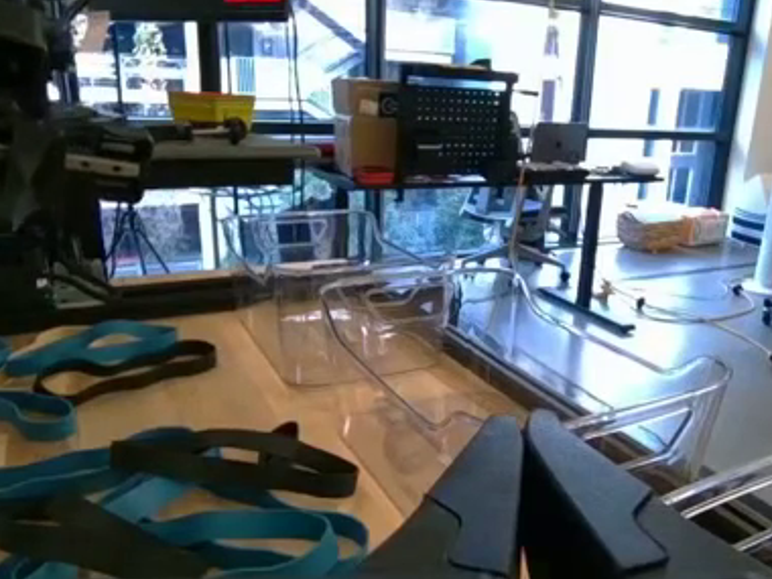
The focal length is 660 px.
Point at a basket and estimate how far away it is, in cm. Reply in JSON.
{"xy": [196, 106], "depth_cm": 129.8}
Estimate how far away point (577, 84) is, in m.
4.61
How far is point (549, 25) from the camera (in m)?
4.28
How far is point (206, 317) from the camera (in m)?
0.72
